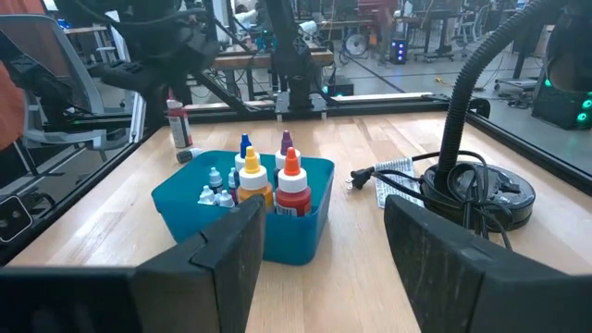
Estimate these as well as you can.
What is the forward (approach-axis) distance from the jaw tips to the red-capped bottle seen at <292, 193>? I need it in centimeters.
About 15.0 centimeters
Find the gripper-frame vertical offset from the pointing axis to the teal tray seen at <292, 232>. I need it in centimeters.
Down 9.8 centimeters
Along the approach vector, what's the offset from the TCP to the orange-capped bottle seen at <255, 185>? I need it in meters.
About 0.162 meters
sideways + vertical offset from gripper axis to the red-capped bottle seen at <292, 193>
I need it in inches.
Left 0.6 inches, down 2.4 inches
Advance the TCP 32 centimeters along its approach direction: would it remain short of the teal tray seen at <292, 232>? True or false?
False
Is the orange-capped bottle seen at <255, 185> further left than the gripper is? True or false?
True
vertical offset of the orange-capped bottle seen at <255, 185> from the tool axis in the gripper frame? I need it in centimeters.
Down 5.9 centimeters
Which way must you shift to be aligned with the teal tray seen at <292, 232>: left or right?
Left
